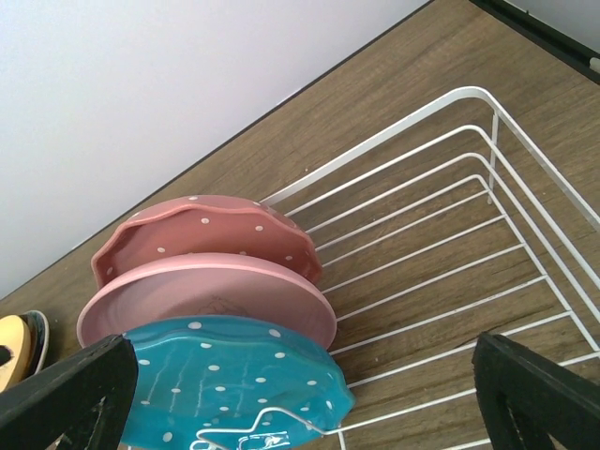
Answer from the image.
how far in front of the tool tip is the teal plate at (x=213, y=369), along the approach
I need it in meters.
roughly 0.103m

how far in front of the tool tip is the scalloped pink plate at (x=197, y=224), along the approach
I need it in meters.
roughly 0.180m

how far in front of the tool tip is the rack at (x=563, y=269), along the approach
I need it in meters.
roughly 0.163m

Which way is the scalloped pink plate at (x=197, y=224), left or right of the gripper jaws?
left

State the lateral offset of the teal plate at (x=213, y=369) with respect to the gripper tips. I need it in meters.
left: 0.058m

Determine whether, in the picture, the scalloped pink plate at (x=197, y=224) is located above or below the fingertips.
above

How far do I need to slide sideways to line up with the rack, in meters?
right: 0.196m

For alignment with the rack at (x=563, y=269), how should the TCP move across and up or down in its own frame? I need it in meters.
right: 0.196m and down: 0.074m

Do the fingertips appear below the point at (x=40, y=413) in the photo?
no

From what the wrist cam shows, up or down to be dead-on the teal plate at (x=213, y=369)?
down

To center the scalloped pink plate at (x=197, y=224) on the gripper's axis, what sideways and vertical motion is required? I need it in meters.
left: 0.081m and down: 0.046m

